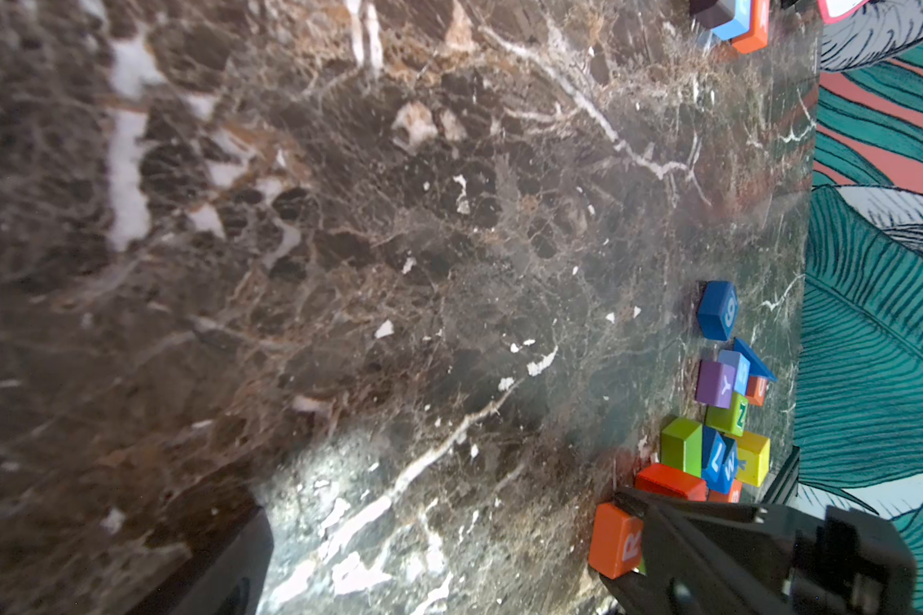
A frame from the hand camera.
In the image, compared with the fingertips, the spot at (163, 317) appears higher.
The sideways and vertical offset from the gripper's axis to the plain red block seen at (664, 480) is 12.3 cm right and 9.5 cm down.
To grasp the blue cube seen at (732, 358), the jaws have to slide right.
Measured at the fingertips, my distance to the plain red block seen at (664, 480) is 18.1 cm.
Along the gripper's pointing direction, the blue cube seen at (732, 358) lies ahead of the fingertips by 18.9 cm.
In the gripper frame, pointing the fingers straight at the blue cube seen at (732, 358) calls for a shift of 22.0 cm right and 7.9 cm down.
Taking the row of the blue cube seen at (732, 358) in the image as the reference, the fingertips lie below it.
